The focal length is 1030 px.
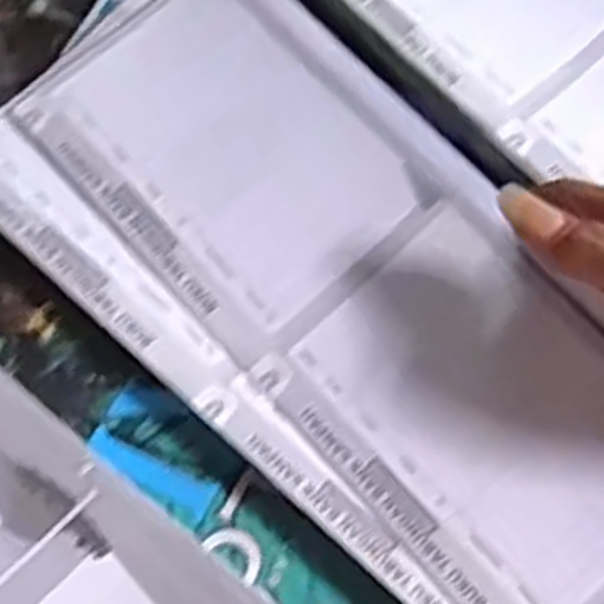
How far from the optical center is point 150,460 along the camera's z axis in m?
0.396

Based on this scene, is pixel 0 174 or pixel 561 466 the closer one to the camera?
pixel 561 466

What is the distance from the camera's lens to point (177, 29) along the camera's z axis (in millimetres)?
457

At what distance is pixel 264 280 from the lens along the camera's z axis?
0.409m

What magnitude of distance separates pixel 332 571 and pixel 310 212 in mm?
140

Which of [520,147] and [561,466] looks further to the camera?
[520,147]

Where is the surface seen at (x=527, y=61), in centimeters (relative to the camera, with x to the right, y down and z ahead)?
(9.6, -10.1, 44.2)

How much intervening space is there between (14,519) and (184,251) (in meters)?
0.121

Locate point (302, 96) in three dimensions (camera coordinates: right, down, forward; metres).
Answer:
(0.001, -0.082, 0.431)

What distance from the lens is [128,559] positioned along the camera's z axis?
36.9cm

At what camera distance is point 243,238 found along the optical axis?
0.417 m

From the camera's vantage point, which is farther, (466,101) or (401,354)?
(466,101)

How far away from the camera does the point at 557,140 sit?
42.7 centimetres

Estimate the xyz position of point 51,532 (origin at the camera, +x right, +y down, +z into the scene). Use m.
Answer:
(-0.089, 0.083, 0.372)

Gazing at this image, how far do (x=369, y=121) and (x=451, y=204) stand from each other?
50 mm

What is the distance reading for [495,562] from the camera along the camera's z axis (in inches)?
14.07

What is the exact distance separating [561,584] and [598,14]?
25.2 cm

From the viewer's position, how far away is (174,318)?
40.8 centimetres

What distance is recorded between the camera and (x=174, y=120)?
0.442 metres

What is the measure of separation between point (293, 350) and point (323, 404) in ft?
0.081

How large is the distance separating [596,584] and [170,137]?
0.245 meters
